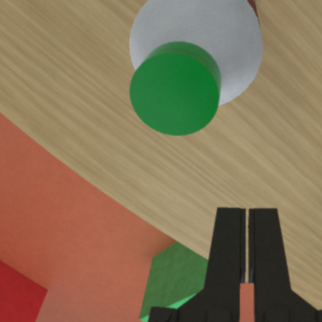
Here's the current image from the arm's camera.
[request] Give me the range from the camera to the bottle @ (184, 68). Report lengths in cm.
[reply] 10.0 centimeters.
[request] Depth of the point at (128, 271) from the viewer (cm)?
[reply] 216.2 centimeters.
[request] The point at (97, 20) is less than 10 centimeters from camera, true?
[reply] No.
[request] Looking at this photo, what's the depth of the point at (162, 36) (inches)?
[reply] 4.7 inches.
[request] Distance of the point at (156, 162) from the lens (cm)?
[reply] 34.3 centimeters.
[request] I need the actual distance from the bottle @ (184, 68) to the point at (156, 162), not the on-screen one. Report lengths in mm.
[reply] 245 millimeters.
